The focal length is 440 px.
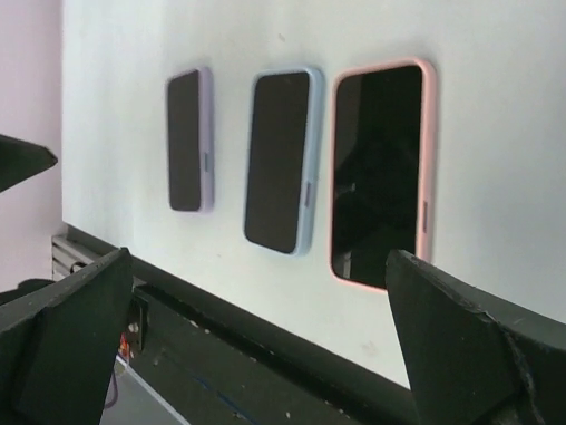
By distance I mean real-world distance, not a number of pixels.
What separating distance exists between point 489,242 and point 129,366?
0.530 metres

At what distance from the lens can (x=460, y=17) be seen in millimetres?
258

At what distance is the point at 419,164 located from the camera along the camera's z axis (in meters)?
0.274

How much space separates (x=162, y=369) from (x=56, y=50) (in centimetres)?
62.3

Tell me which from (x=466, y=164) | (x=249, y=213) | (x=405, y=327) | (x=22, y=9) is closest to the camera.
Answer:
(x=405, y=327)

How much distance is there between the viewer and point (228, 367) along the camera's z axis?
1.446 ft

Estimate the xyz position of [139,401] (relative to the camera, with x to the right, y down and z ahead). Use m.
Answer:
(-0.200, 0.263, 0.600)

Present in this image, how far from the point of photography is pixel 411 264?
0.127m

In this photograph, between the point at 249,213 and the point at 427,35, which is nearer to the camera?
the point at 427,35

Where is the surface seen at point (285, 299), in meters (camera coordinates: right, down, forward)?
(0.002, 0.075, 0.378)

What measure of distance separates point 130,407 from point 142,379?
0.235 ft

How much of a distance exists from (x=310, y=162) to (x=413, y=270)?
0.221m

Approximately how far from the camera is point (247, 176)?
390 mm

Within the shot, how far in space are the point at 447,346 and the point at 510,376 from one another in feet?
0.085

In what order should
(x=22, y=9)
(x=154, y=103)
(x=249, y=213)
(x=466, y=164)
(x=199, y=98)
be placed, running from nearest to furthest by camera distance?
(x=466, y=164) < (x=249, y=213) < (x=199, y=98) < (x=154, y=103) < (x=22, y=9)

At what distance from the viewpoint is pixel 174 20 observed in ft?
1.593

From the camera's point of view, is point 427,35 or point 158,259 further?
point 158,259

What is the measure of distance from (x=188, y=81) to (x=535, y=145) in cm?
33.3

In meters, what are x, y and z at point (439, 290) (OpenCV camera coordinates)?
(0.037, 0.019, 0.106)

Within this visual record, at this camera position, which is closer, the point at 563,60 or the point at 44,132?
the point at 563,60

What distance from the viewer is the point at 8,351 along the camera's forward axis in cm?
7.4

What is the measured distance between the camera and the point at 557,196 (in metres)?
0.228

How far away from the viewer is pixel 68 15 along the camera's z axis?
73.6 cm
